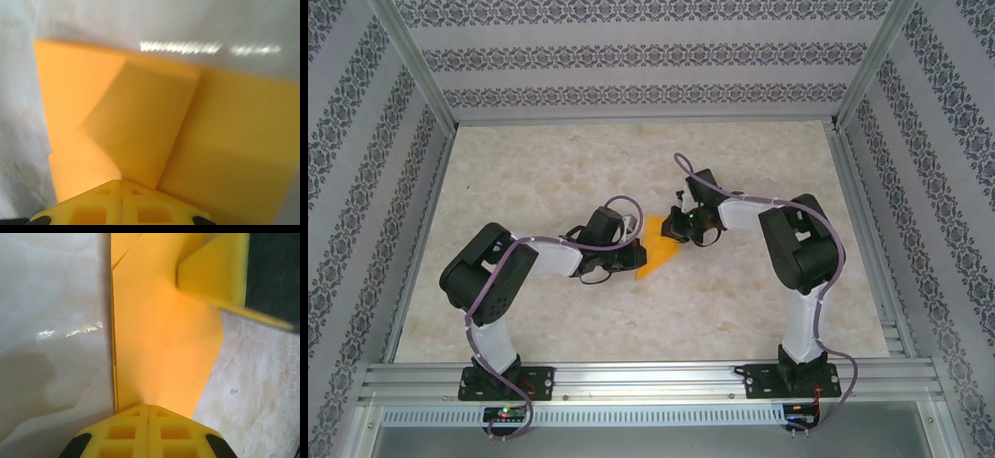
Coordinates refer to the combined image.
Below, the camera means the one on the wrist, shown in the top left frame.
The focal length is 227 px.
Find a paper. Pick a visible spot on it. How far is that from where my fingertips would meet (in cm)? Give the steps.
Where the fingertips would meet: pixel (123, 191), depth ≈ 9.3 cm
Paper: pixel (82, 81), depth ≈ 9.0 cm
Forward = object depth - fingertip depth = 9.0 - 9.3 = -0.3 cm
Right of the fingertips ≈ -1.7 cm
Down from the fingertips ≈ -4.5 cm
Total distance = √(forward² + right² + down²) = √((-0.3)² + (-1.7)² + (-4.5)²) = 4.8 cm
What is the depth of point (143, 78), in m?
0.072
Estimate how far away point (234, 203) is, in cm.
6.6
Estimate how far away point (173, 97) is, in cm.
6.7
